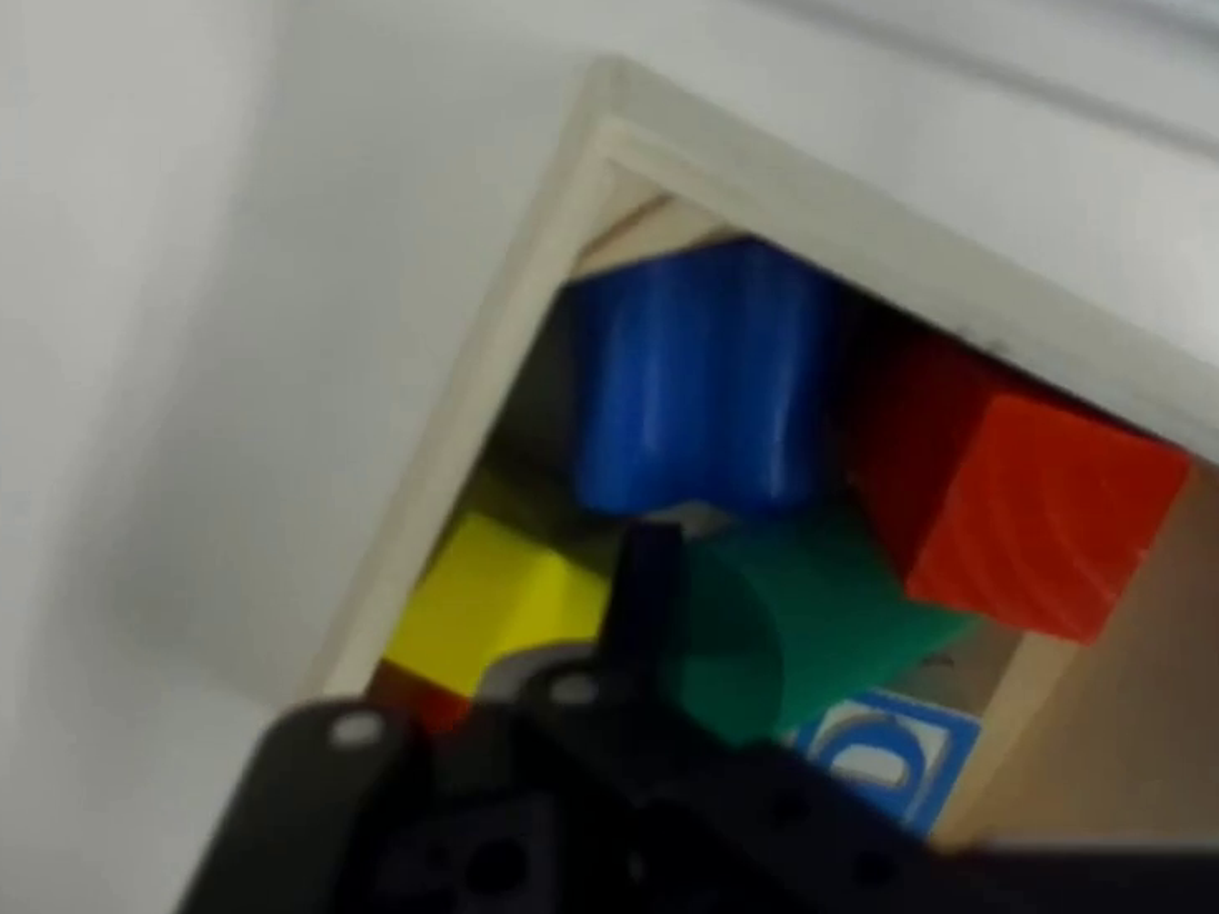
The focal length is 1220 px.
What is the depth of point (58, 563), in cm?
19.8
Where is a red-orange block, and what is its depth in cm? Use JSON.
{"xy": [1017, 493], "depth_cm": 13.5}
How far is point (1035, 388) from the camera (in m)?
0.136
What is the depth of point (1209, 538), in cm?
19.9
